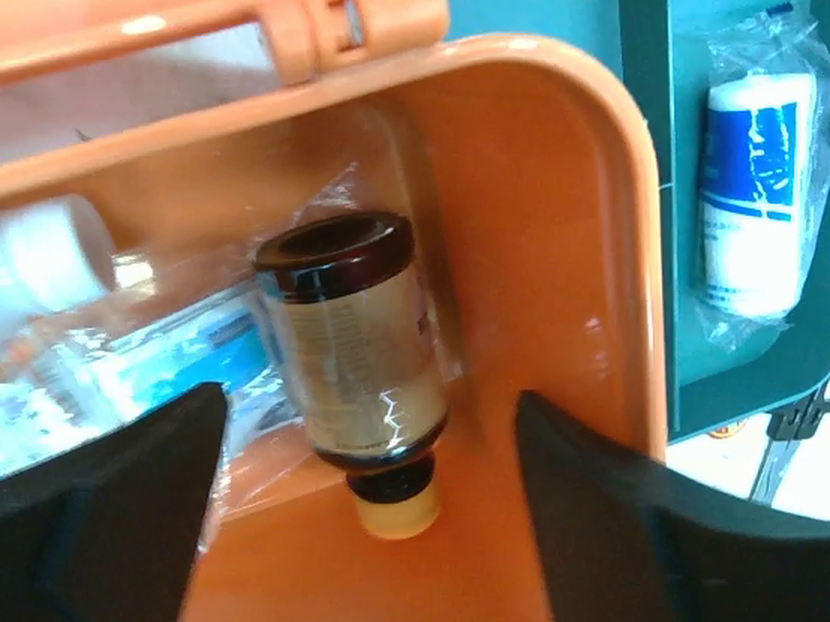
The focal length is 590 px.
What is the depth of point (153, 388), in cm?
17.8
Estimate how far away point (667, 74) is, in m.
0.186
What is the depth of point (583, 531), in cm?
9.5
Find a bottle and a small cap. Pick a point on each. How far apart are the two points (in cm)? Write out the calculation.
Bottle: at (337, 279), depth ≈ 15.0 cm
Small cap: at (59, 237), depth ≈ 14.2 cm
Offset in the image plane ≈ 6.8 cm
Depth offset = 15.0 - 14.2 = 0.8 cm
Distance = sqrt(offset in the image plane^2 + depth offset^2) = sqrt(6.8^2 + 0.8^2) = 6.8 cm
